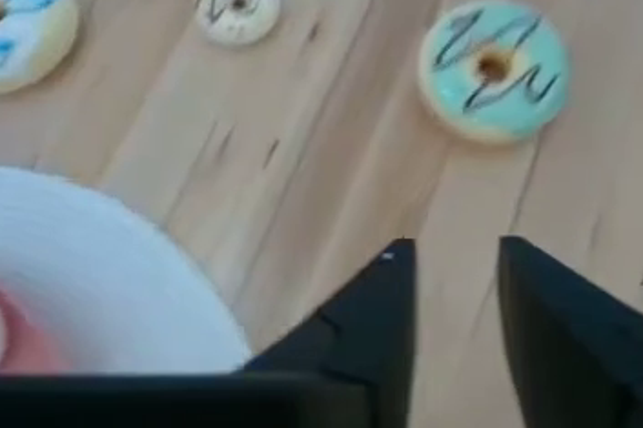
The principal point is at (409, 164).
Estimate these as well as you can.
Query: Using camera axes x right, y down, z forward, what displacement in centimeters would take the gripper's fingertips to the tiny pale donut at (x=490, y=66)?
Result: (3.5, -7.3, 21.6)
